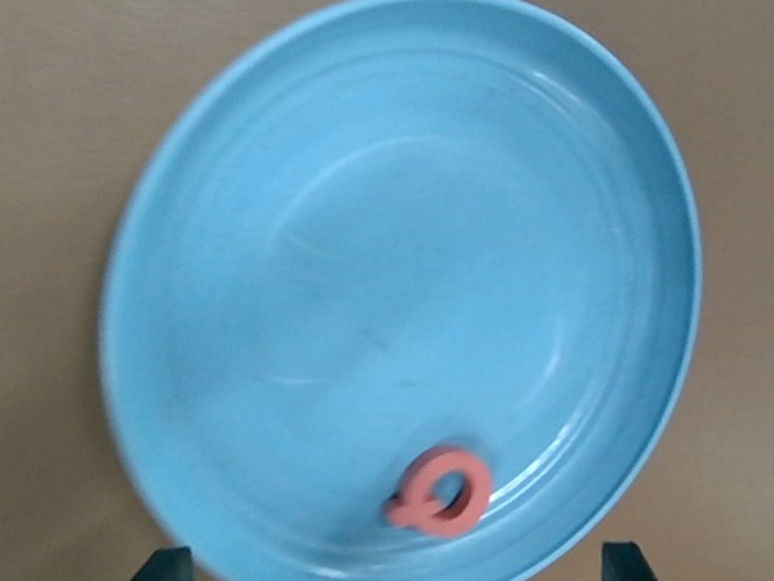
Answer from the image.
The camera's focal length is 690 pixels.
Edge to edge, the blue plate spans 19.2 centimeters.
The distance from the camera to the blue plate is 20.9 centimeters.
